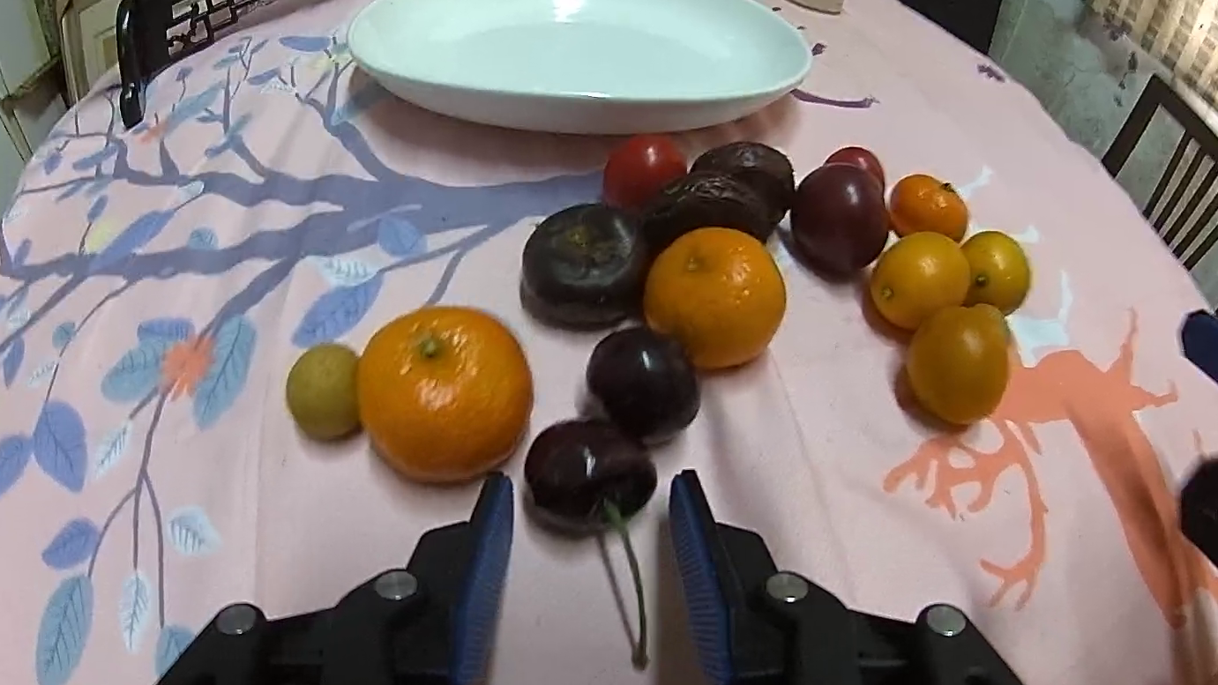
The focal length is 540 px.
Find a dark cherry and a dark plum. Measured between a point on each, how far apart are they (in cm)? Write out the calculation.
Dark cherry: pixel (588, 478), depth ≈ 11.7 cm
Dark plum: pixel (644, 383), depth ≈ 13.0 cm
Gap across the image ≈ 2.4 cm
Depth gap = 13.0 - 11.7 = 1.3 cm
Total distance = √(gap across the image² + depth gap²) = √(2.4² + 1.3²) = 2.7 cm
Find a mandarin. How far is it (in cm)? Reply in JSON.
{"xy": [445, 391], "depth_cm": 11.8}
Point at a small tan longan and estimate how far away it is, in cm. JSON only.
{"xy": [320, 391], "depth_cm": 12.9}
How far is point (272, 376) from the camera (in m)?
0.150
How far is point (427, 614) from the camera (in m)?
0.073
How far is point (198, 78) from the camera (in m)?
0.290
